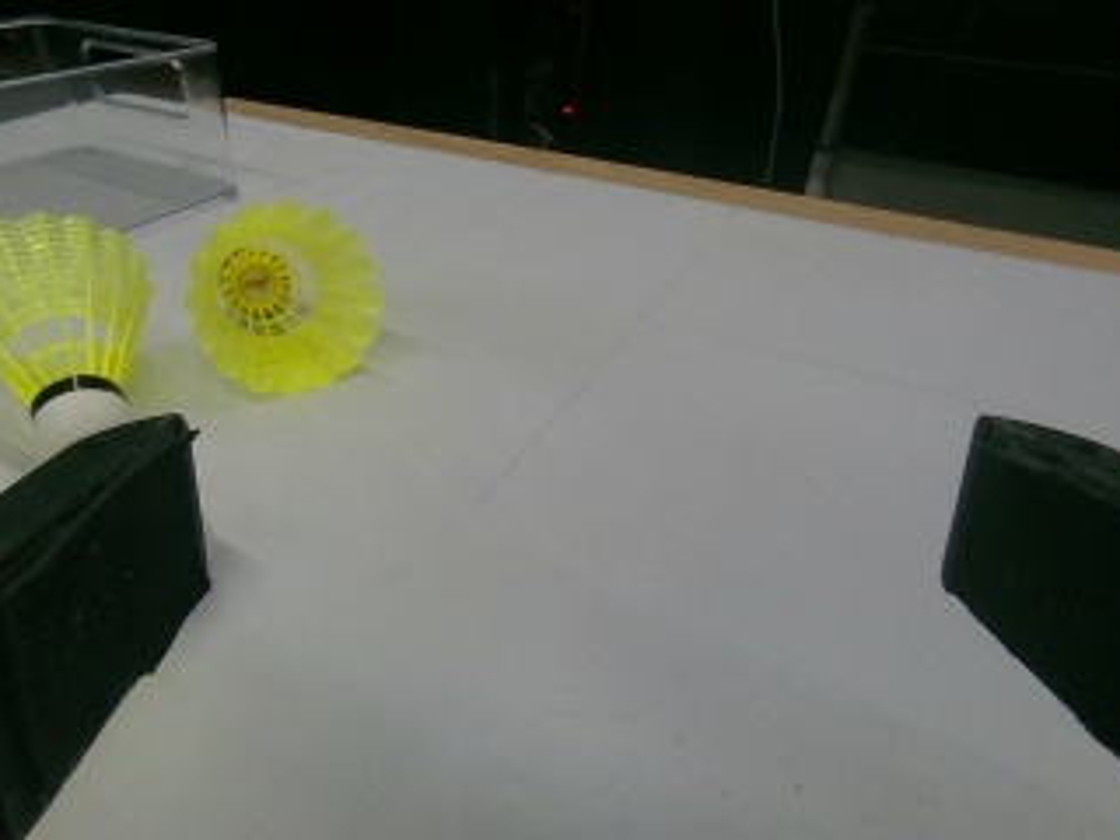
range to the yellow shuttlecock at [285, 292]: 0.266 m
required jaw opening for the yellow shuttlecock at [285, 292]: 0.062 m
